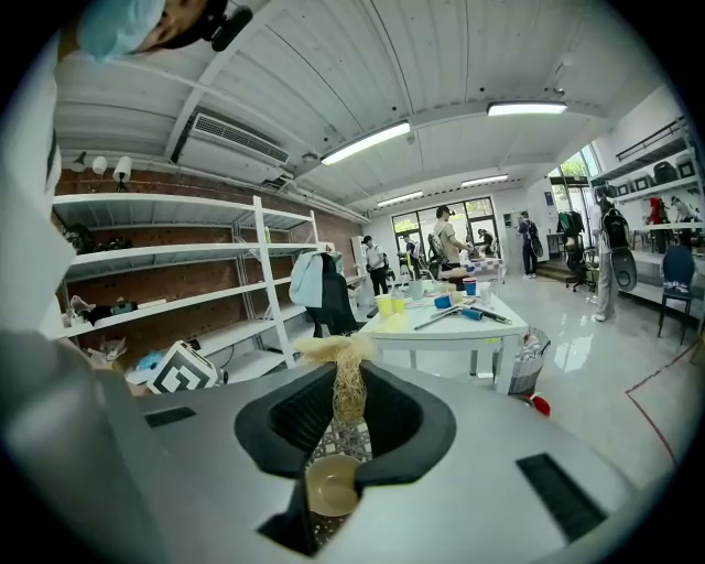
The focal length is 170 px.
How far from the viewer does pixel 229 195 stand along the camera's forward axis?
74.81 inches

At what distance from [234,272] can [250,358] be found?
1105mm

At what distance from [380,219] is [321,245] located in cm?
324.2

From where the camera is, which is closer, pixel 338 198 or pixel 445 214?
pixel 445 214

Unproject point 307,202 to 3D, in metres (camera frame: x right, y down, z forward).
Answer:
(-0.841, -1.557, 3.146)

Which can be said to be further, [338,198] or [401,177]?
[338,198]

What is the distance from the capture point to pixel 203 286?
1.575 metres

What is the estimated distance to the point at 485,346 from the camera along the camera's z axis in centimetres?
43.4

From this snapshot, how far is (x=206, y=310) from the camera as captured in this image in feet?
5.147

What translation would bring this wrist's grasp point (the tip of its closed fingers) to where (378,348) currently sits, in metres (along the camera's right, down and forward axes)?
(0.122, 0.225, 0.522)

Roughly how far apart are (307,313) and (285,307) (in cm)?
65.5

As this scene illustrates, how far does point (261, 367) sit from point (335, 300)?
1.198m

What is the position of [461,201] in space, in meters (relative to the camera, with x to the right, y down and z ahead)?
(3.283, -2.294, 4.099)

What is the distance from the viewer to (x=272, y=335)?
2249mm

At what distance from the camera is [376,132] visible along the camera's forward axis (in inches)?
61.16

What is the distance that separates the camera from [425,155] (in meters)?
2.596

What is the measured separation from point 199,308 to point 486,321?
2419 millimetres

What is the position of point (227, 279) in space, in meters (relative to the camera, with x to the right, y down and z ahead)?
(-1.556, 0.005, 1.850)

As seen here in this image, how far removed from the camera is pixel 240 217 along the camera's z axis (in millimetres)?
1746

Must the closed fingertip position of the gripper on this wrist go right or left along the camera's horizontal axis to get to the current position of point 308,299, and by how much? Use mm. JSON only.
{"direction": "left", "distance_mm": 261}

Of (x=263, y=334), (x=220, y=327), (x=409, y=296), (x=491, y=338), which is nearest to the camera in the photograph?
(x=491, y=338)

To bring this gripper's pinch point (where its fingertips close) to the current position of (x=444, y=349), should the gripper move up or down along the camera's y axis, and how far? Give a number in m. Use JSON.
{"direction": "down", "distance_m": 0.193}

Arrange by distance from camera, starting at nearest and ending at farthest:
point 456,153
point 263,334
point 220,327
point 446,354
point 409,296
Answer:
point 409,296
point 446,354
point 220,327
point 263,334
point 456,153

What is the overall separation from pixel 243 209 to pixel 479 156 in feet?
14.206

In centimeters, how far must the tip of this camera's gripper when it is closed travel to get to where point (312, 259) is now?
102.7

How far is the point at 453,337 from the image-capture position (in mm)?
484

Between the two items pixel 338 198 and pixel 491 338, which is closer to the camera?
pixel 491 338
